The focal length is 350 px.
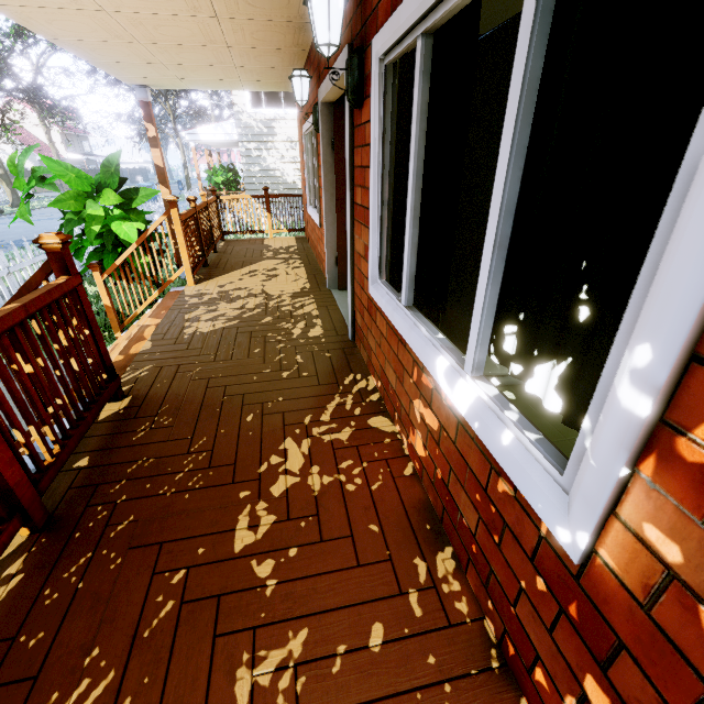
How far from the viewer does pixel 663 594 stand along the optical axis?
0.64 m

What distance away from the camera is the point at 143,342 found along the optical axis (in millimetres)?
3523

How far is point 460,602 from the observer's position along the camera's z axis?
1.38 metres

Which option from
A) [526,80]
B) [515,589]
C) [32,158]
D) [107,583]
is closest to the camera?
[526,80]

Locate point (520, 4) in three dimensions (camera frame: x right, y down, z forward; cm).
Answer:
(109, -224, 227)

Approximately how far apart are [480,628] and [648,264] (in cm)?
136

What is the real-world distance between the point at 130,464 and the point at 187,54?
531 centimetres

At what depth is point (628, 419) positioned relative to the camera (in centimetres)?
65

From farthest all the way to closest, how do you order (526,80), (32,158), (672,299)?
(32,158) > (526,80) > (672,299)

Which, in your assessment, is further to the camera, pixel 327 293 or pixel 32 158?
pixel 32 158

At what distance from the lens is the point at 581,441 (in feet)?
2.63

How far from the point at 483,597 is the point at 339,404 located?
56.7 inches

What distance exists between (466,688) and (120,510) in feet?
5.51

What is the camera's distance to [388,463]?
2021 mm

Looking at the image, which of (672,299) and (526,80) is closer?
(672,299)

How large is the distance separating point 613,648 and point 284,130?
55.1ft

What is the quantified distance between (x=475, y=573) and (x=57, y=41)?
6.52 metres

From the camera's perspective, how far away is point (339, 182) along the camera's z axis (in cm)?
416

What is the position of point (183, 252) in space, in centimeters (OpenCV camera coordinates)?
(-231, -136, 481)

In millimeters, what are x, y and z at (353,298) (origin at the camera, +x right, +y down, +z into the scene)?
(15, -488, 3223)

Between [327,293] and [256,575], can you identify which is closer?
[256,575]

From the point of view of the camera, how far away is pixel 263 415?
242cm

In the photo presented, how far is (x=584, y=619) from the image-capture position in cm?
84
